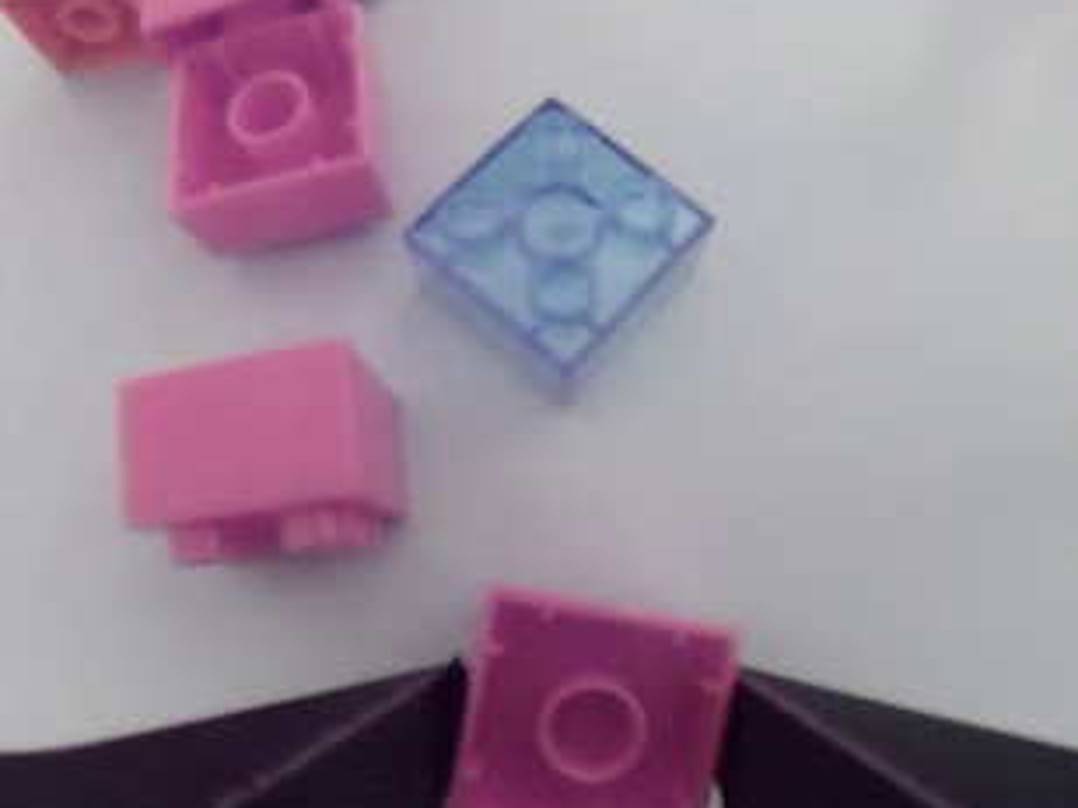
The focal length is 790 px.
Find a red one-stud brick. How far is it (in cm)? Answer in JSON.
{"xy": [589, 715], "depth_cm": 9.1}
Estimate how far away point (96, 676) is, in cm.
11.2
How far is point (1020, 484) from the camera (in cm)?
12.0
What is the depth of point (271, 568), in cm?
11.5
